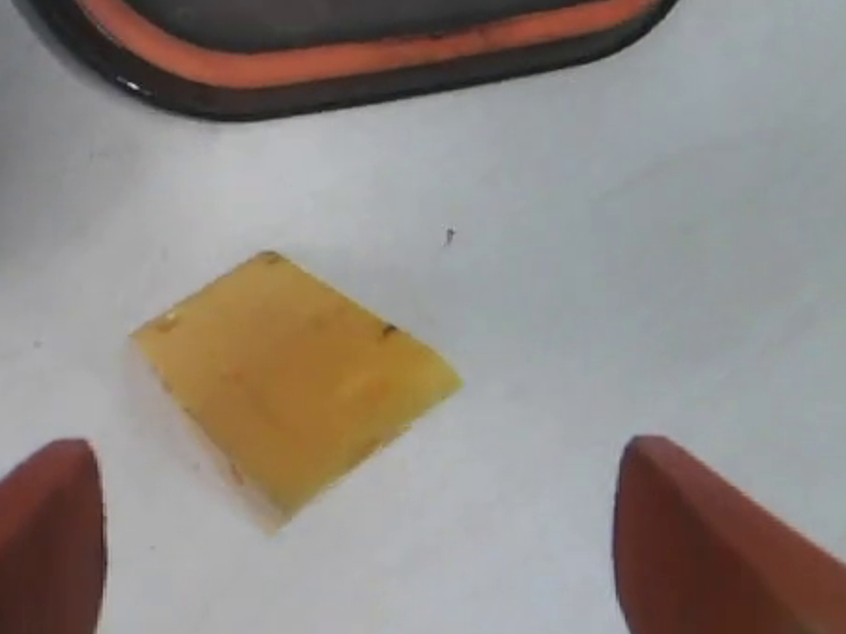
1. For the fingertips to meet the cheese at (x=294, y=388), what sideways, vertical and forward/back shift is required?
left 10 millimetres, then up 5 millimetres, then forward 24 millimetres
